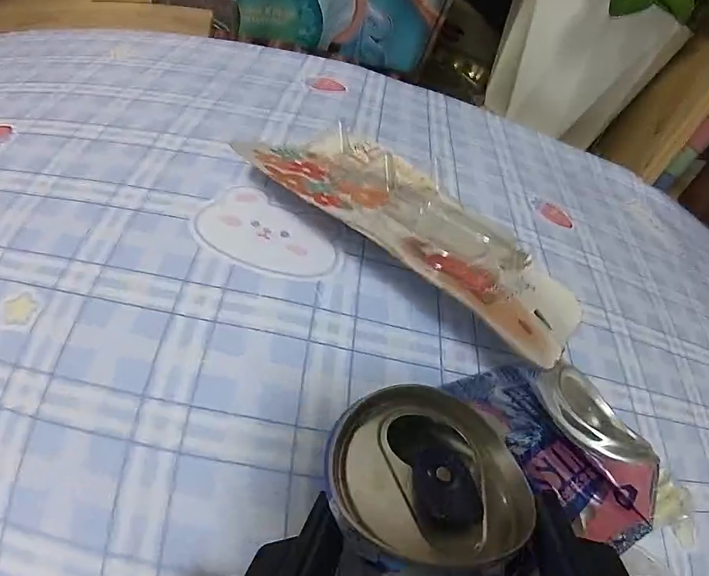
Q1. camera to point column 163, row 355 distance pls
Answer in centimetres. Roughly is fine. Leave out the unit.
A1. 15

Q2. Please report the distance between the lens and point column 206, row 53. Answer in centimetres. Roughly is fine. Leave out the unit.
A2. 33

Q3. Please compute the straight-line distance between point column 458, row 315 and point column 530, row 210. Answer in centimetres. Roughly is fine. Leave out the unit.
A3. 12

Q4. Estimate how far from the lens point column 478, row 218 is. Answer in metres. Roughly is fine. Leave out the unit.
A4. 0.24

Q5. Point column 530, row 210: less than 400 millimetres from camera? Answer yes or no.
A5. Yes.

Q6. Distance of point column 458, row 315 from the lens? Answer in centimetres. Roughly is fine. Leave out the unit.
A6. 20

